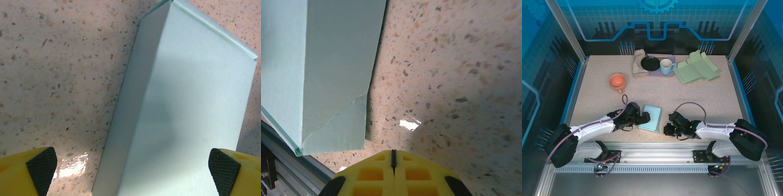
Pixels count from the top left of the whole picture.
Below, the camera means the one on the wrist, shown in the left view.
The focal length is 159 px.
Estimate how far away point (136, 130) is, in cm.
9.8
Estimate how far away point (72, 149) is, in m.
0.119
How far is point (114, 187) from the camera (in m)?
0.101
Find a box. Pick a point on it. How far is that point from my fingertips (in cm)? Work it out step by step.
Where the fingertips would meet: pixel (132, 156), depth ≈ 9.3 cm
Box: pixel (183, 110), depth ≈ 11.1 cm
Forward = object depth − fingertip depth = 11.1 − 9.3 = 1.8 cm
Right of the fingertips ≈ 3.6 cm
Down from the fingertips ≈ -2.5 cm
Straight-line distance = √(forward² + right² + down²) = √(1.8² + 3.6² + (-2.5)²) = 4.7 cm
